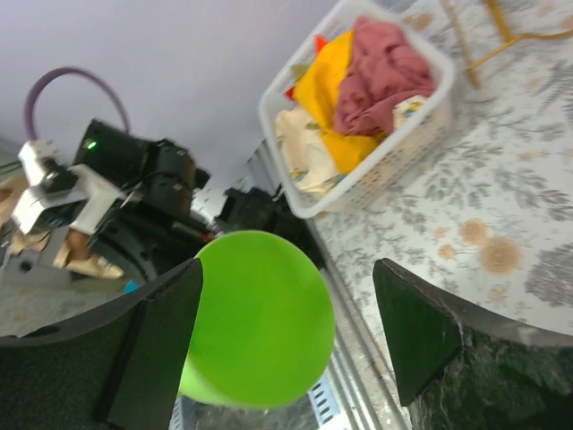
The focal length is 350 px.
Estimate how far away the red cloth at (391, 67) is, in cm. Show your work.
True size ≈ 13.5 cm
Edge pixels: (375, 133), (401, 30)
Size in pixels = √((401 − 375)² + (133 − 30)²) = 106 px
Depth = focal length × true size ÷ size in pixels = 350 × 13.5 ÷ 106 = 44.6 cm
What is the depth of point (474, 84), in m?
0.47
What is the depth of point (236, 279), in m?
0.16
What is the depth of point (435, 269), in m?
0.42
